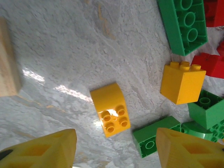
<question>aligned with the tan wooden block at column 7, row 63 within 5cm? (yes/no)</question>
<answer>no</answer>
<question>I need to know whether the yellow curved brick at column 111, row 109 is less than 3cm from the hand's fingertips. (yes/no)</question>
<answer>no</answer>
<question>The tan wooden block at column 7, row 63 is how far from the camera? No need to be exact.</question>
<answer>11cm</answer>
